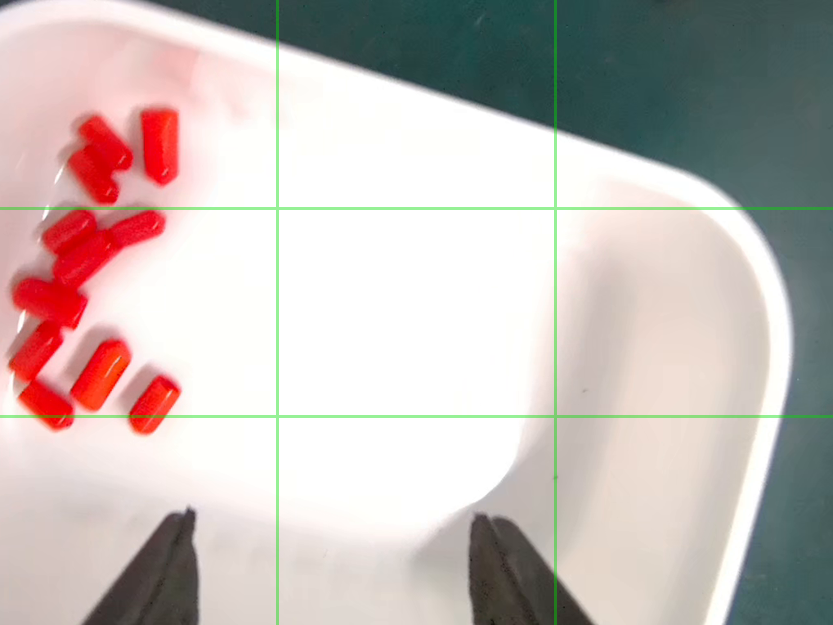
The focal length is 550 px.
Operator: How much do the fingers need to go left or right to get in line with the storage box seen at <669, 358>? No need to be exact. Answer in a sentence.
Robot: To be in line with the storage box seen at <669, 358>, the fingertips should slide 0.12 m to the right.
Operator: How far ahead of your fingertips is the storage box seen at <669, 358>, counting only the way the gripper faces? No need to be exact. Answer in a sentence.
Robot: The axial distance from the jaws to the storage box seen at <669, 358> is 0.09 m.
